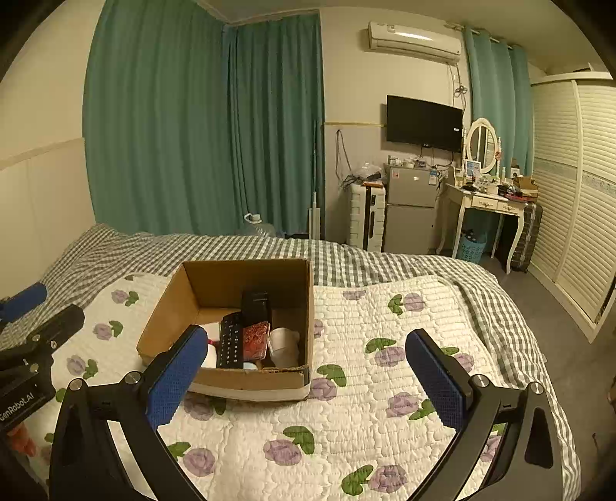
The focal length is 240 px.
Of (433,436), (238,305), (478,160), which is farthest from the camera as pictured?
(478,160)

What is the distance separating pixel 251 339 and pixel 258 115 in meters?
2.221

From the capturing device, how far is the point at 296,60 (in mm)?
1639

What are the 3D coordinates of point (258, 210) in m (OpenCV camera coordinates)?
(-0.501, -0.487, 2.355)

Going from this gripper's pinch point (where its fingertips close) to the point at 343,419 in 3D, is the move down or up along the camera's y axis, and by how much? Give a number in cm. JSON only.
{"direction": "down", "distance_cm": 16.8}

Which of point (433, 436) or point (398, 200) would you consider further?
point (398, 200)

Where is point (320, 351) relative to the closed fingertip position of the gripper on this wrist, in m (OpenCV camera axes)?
(0.018, 0.106, 0.219)

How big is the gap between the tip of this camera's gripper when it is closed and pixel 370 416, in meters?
0.215

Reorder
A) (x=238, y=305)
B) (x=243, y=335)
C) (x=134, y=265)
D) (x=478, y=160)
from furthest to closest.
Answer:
(x=478, y=160) → (x=134, y=265) → (x=238, y=305) → (x=243, y=335)

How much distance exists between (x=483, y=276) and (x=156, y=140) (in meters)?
1.705

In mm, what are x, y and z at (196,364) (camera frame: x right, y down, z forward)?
(-49, 47, 90)

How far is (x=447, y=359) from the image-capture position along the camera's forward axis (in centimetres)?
7.3

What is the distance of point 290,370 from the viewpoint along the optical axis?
217 mm

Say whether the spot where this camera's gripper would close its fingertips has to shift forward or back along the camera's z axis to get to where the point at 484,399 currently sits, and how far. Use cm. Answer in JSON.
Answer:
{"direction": "back", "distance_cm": 8.0}

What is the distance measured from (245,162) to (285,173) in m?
0.425

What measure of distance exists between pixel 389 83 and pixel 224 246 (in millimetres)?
2018

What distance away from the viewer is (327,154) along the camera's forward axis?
1.989m

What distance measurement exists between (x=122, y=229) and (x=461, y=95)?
2807mm

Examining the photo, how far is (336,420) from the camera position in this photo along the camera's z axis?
0.818 ft

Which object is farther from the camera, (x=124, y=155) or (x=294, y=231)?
(x=294, y=231)

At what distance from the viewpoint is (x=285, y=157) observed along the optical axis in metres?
2.064

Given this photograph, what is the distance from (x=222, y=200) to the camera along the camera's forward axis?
2.040 metres

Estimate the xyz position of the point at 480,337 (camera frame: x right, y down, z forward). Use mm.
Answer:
(290, 132, 305)

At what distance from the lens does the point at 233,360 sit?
289 millimetres

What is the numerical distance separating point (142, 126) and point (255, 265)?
4.381ft

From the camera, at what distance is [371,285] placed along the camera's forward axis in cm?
44.9

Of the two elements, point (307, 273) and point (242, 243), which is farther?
point (242, 243)
